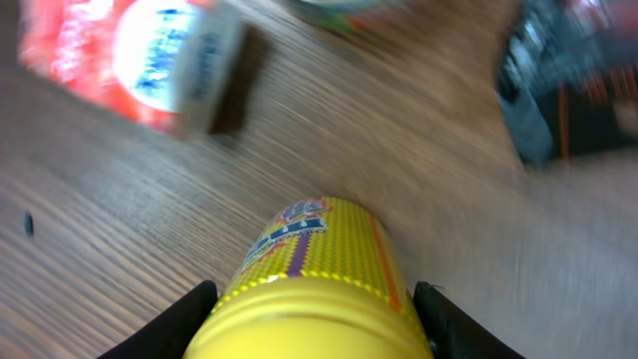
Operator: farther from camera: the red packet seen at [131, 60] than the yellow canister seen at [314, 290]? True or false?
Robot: True.
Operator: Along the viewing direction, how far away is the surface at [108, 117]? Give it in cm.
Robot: Roughly 15.1 cm.
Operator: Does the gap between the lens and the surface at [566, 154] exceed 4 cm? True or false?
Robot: True.
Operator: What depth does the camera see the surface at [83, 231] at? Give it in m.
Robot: Roughly 0.167 m.
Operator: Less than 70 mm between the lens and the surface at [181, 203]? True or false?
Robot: False.
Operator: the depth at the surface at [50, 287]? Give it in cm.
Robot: Roughly 17.8 cm.
